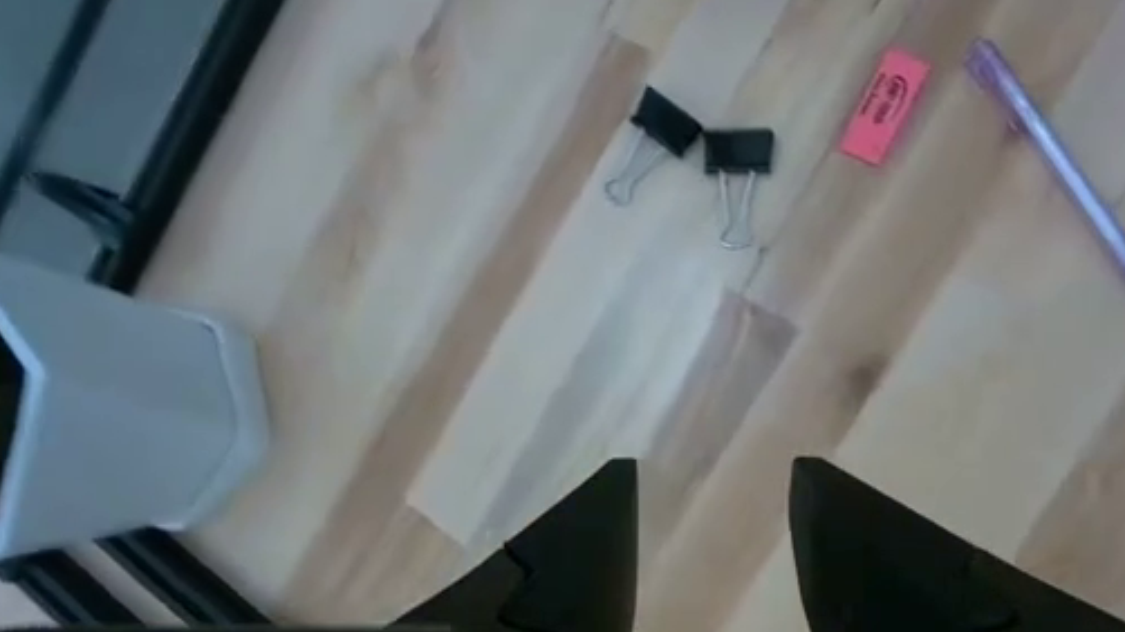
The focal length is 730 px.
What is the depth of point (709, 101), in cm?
36.1
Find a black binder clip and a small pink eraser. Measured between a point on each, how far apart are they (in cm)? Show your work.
Black binder clip: pixel (664, 124), depth ~ 35.9 cm
Small pink eraser: pixel (875, 126), depth ~ 33.8 cm
Offset across the image ~ 9.8 cm
Depth offset = 35.9 - 33.8 = 2.1 cm
Distance = sqrt(offset across the image**2 + depth offset**2) = sqrt(9.8**2 + 2.1**2) = 10.0 cm
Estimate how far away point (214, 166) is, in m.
0.430
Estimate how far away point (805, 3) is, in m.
0.352
